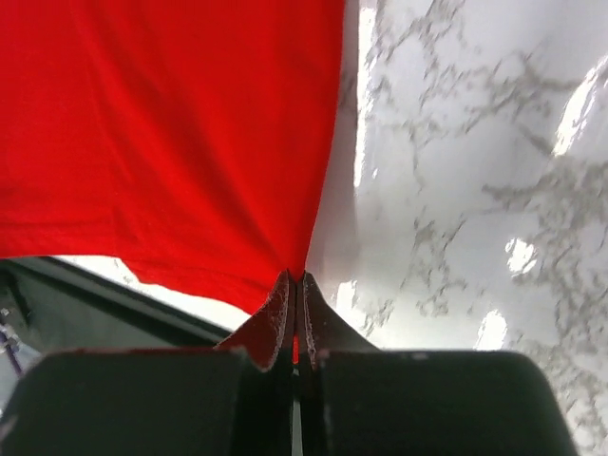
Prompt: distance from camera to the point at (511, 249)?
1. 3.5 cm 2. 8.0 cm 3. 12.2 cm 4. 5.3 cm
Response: 3

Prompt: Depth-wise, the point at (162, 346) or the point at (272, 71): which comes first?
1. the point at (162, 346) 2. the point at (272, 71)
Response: 2

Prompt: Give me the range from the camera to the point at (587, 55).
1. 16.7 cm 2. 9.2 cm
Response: 2

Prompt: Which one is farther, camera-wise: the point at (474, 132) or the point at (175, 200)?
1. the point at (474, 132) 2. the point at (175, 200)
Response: 2

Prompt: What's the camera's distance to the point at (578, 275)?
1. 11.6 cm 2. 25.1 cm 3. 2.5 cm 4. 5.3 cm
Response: 1

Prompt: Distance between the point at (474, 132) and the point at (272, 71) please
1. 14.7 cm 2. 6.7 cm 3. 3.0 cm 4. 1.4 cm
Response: 2

